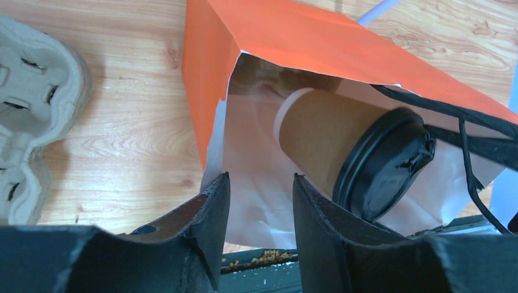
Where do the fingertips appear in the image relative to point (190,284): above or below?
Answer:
Above.
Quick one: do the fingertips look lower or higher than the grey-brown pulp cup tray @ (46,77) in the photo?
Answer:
Lower.
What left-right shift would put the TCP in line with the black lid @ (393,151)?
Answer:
Right by 79 mm.
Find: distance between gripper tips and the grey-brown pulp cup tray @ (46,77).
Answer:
263 mm.
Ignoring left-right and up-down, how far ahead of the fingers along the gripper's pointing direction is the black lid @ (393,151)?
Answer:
18 mm.
